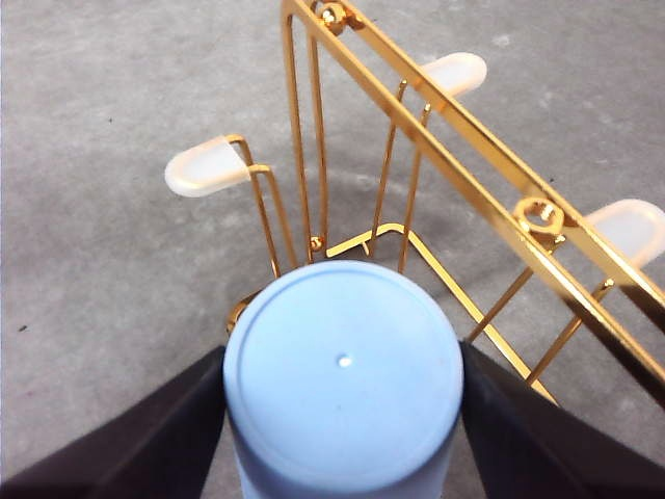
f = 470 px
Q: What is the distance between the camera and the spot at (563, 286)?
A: 94 millimeters.
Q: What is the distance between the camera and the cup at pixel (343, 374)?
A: 106 millimeters.
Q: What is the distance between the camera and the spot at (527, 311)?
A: 277 millimeters.
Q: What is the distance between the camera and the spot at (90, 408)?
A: 252 millimeters.
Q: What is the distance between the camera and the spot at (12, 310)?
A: 286 millimeters.
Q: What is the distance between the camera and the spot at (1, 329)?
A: 279 millimeters.
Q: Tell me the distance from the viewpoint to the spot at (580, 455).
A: 73 millimeters.
